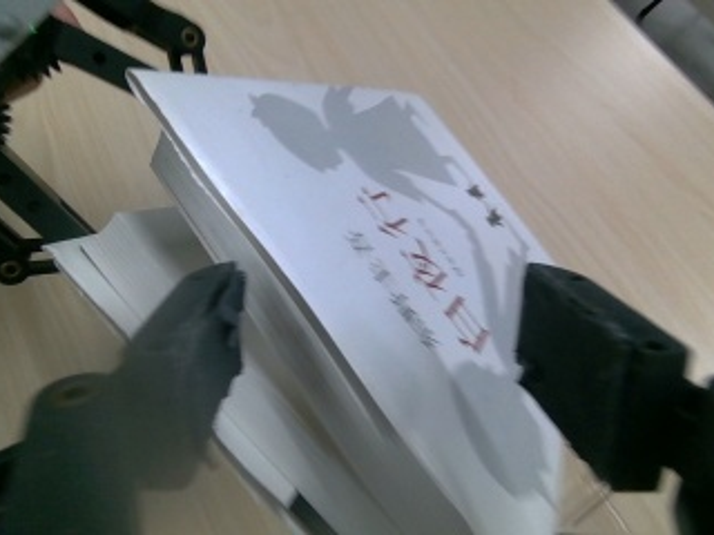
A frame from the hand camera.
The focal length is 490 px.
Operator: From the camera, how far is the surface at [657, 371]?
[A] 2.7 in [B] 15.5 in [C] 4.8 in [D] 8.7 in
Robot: [A]
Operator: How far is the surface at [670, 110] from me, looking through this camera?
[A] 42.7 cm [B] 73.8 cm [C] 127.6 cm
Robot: [A]
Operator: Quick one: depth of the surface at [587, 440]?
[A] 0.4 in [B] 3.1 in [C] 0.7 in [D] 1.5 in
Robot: [B]
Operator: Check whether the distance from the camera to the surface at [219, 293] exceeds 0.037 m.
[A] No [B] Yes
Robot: [B]
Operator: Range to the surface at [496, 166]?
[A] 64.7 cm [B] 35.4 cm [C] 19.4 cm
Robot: [B]
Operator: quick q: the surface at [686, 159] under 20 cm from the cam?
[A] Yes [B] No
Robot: [B]
